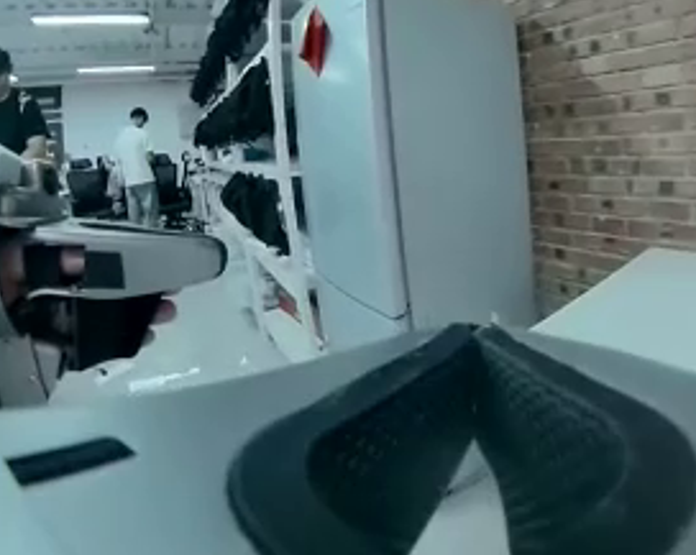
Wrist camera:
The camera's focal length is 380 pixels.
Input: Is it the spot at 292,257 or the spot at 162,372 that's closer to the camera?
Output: That's the spot at 292,257.
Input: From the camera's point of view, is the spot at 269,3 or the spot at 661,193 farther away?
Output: The spot at 269,3 is further.
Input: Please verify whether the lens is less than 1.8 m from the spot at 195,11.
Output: no
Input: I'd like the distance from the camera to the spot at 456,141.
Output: Somewhere near 0.913 m.
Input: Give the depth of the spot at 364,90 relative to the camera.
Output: I'd say 0.796 m.
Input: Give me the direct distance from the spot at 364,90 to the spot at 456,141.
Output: About 0.281 m apart.
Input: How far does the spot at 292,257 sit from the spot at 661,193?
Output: I'd say 1.152 m.
